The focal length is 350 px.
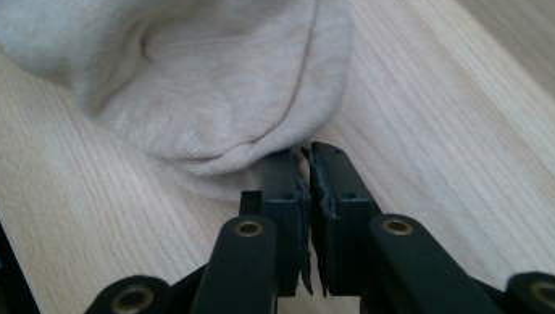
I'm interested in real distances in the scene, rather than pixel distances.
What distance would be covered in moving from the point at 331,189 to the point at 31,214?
102 millimetres

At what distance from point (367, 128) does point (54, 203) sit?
0.349 ft

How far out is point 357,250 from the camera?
6.7 centimetres

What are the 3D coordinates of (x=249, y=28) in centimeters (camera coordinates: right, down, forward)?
(-0.8, -3.5, 9.3)

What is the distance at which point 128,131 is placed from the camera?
0.091 metres

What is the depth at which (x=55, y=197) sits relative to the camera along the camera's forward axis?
0.114m

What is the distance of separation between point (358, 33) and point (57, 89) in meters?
0.110

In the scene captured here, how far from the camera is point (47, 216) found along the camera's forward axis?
0.113 meters

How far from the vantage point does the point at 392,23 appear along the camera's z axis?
0.126 metres

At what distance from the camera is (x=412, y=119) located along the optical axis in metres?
0.118

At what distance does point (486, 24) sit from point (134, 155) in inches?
5.19

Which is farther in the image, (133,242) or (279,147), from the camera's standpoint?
(133,242)

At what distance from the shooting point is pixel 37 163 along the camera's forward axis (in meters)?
0.117

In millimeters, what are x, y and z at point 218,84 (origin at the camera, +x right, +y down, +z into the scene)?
(-16, -20, 93)

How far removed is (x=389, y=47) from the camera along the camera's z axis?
0.406 ft

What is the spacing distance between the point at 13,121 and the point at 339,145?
4.49 inches

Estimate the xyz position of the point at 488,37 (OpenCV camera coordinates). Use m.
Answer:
(0.075, -0.042, 0.124)

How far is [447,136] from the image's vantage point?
0.382 ft
